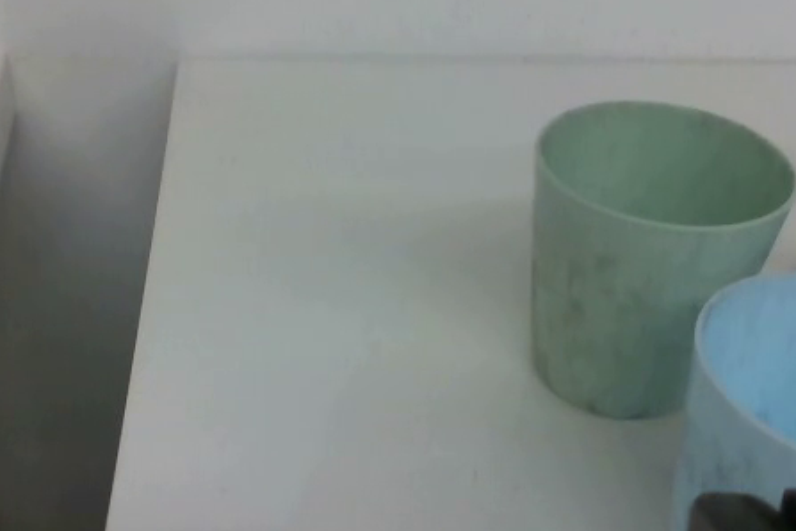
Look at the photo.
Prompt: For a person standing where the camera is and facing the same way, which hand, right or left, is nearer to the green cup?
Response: Right

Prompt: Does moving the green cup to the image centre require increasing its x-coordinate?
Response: No

